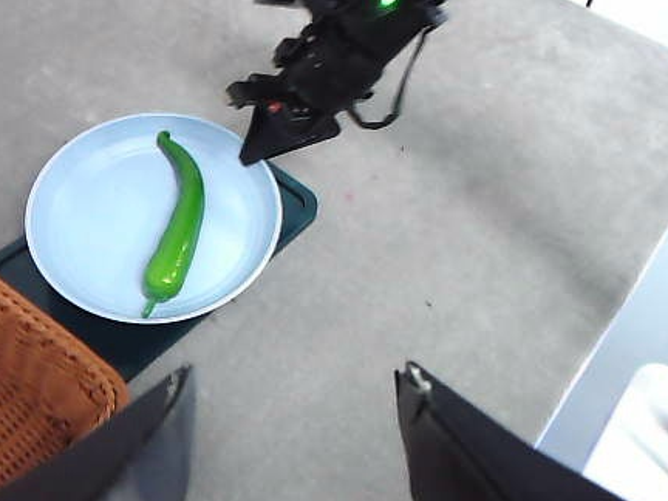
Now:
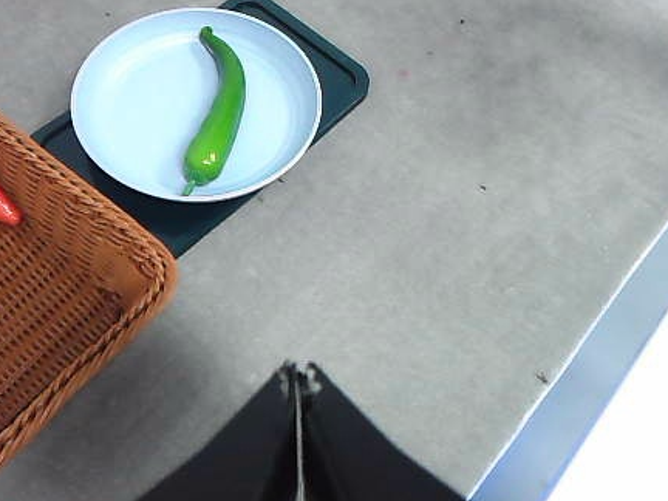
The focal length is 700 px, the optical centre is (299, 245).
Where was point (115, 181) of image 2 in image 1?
[70, 304]
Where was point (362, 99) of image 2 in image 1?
[311, 221]
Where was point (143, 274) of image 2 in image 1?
[93, 401]
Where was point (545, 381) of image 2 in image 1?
hidden
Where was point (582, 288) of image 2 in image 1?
[526, 402]
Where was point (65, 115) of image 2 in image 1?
[21, 239]
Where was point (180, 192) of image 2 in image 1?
[138, 312]
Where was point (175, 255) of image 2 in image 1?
[126, 380]
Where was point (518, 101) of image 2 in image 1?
[457, 221]
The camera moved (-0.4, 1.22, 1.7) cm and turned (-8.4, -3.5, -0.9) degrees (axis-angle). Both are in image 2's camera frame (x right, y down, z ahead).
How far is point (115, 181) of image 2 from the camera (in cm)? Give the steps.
Same point in image 1: (70, 304)
Lens distortion: small
Without the rotation = (70, 304) rotated by (8.4, 3.5, 0.9) degrees = (117, 198)
Parallax in y = 198 - 181 = 17 px
Pixels from centre = 198 - 245 = -47 px
Depth = (focal length · move down - pixels from centre · move ahead) / parallax = (700 · 1.22 - (-47) · 1.7) / 17 = (854 - (-79.9)) / 17 = 933.9 / 17 = 54.9 cm
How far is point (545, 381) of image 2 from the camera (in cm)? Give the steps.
Same point in image 1: hidden, so can't triangulate
Depth ≈ 49.5 cm
